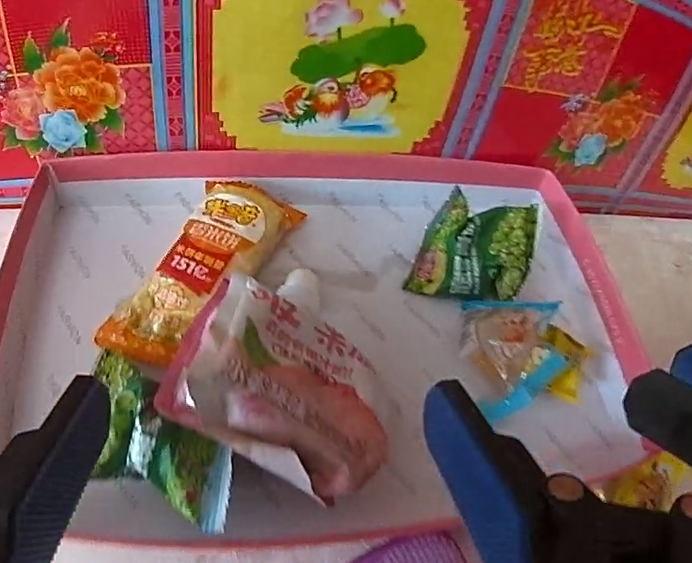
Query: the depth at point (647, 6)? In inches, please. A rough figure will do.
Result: 8 in
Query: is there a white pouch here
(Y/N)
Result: Y
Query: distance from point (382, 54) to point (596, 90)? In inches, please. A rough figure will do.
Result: 5 in
